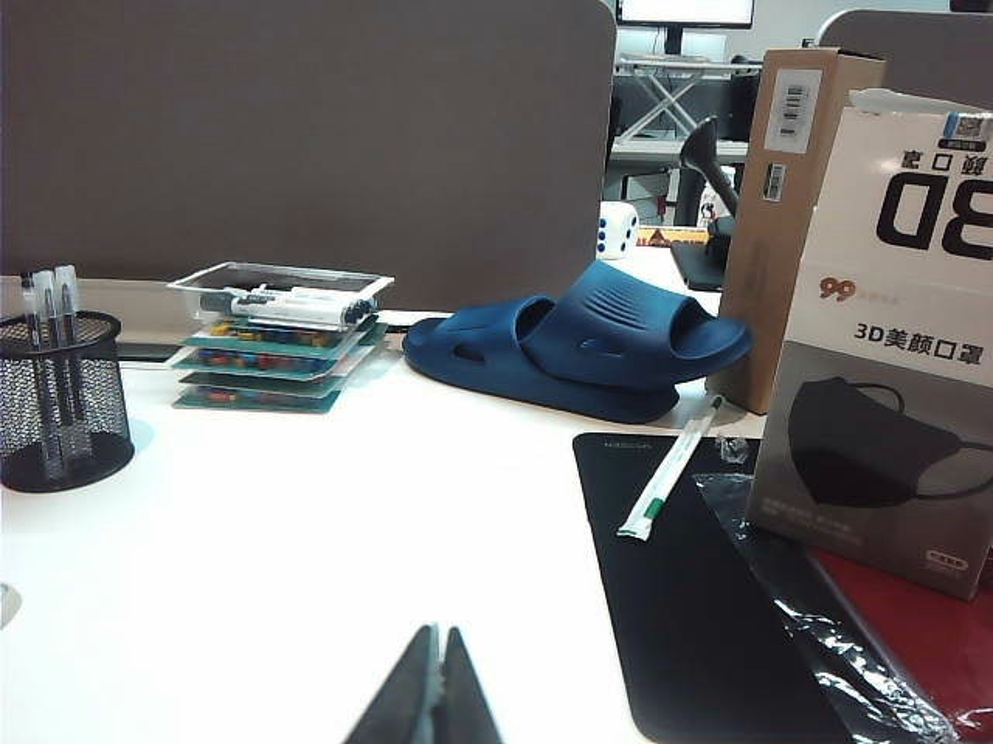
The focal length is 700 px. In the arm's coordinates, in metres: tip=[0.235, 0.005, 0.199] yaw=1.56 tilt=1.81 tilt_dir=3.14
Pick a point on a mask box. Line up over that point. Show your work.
Mask box: pixel (891, 341)
Going straight down, the gripper lands: below the picture
Error right in the picture ≈ 0.202 m
Error up in the picture ≈ 0.273 m
Picture right, in the arm's axes = (cos(yaw), sin(yaw)) = (cos(1.56), sin(1.56)) = (0.011, 1.000)
Picture up, in the arm's axes = (-sin(yaw), cos(yaw)) = (-1.000, 0.011)
Move = error right × picture right + error up × picture up = 0.202 × (0.011, 1.000) + 0.273 × (-1.000, 0.011) = (-0.271, 0.205) m
Target = tip + move = (0.235, 0.005) + (-0.271, 0.205) = (-0.036, 0.210) m
Length of the move = √((-0.271)² + 0.205²) = 0.340 m
Lined up before moving (within 0.02 m)? 0.340 ≥ 0.02, so no
